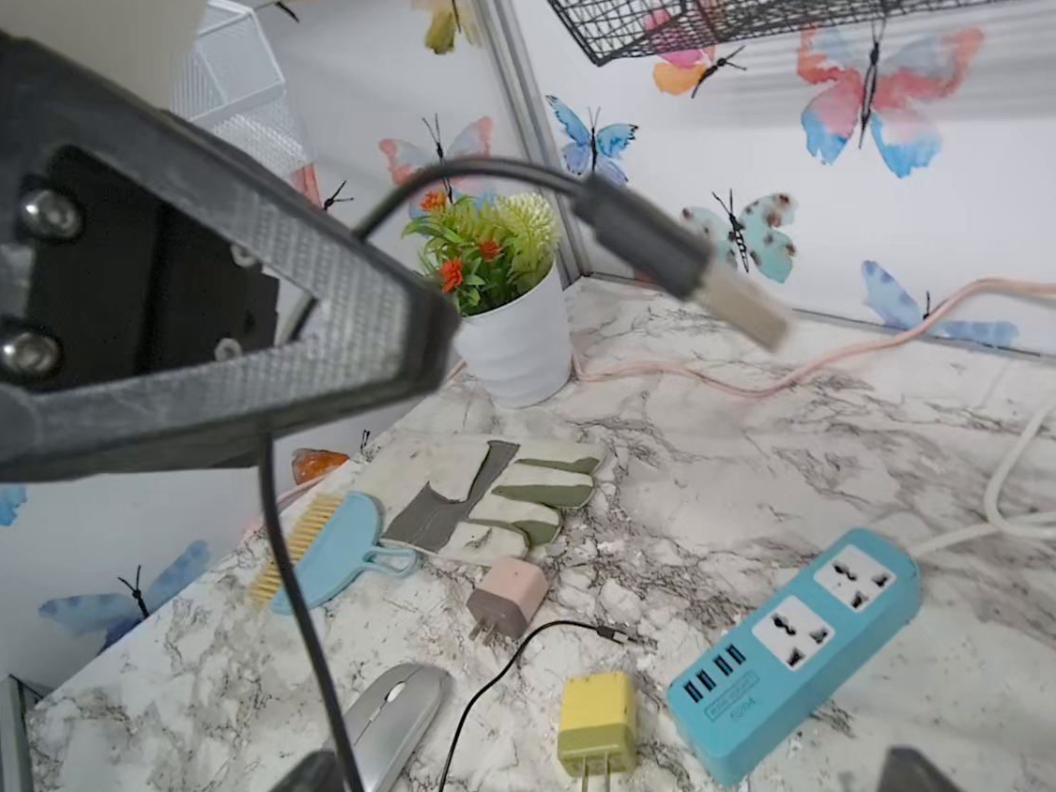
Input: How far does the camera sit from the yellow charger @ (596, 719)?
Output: 0.352 meters
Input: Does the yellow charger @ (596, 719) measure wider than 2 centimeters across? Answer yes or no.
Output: yes
